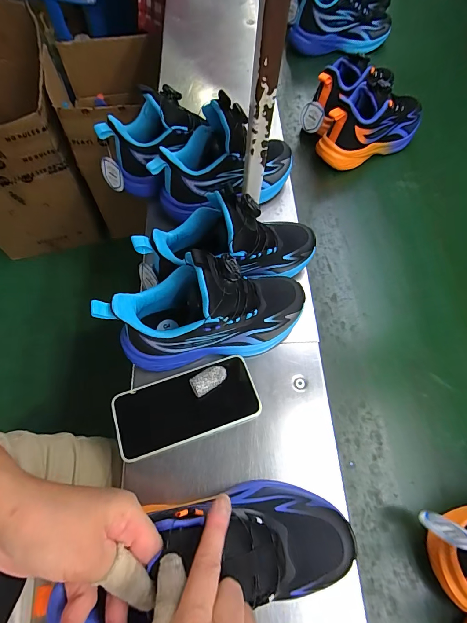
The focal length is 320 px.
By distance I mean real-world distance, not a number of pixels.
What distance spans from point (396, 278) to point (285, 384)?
25.2cm

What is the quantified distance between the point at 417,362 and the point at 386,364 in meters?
0.046

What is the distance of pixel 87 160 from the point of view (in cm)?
101.1

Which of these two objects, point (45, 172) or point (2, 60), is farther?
point (2, 60)

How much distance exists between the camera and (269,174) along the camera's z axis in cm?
50.2

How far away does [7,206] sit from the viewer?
104.5cm

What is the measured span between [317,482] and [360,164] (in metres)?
0.545

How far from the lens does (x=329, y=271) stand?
50.1 cm

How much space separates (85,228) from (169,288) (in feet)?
3.462

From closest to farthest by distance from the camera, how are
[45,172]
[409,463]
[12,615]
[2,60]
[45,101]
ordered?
1. [12,615]
2. [409,463]
3. [45,101]
4. [45,172]
5. [2,60]

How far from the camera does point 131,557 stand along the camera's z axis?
22.3 centimetres

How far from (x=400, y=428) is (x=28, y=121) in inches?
43.00

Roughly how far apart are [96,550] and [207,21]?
107.7 cm

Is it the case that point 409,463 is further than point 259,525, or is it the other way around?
point 409,463

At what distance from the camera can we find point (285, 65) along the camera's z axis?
2.509 ft

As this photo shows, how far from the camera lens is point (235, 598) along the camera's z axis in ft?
0.688

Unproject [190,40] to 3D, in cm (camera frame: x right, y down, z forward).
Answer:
(-10.1, -63.1, 75.4)

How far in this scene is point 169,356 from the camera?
368 millimetres

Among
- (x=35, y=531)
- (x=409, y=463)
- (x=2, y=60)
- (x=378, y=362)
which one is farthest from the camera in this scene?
(x=2, y=60)

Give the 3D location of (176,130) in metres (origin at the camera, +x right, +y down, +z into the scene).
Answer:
(-0.077, -0.247, 0.442)

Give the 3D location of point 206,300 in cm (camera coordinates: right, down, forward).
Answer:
(-2.5, -1.0, 30.0)

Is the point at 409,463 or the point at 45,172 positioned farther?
the point at 45,172

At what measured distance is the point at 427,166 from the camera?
0.619m
